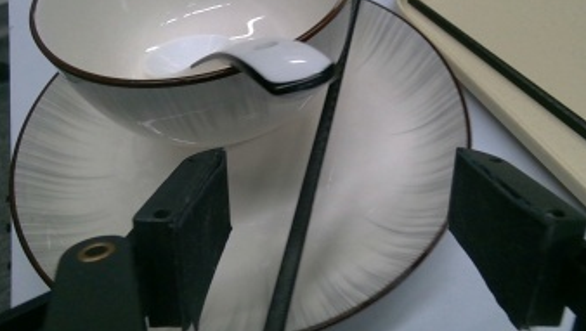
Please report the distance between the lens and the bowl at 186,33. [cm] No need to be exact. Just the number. 18
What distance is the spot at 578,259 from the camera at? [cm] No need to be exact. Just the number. 7
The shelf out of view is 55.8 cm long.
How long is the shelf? The shelf is 55.8 cm long.
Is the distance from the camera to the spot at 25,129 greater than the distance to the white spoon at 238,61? Yes
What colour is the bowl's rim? Dark brown
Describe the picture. A gripper's two dark jaws reach over a large pale plate holding a bowl with a spoon in it and a long dark chopstick, with part of a beige tray at the upper right.
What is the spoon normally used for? Scooping up food or soup
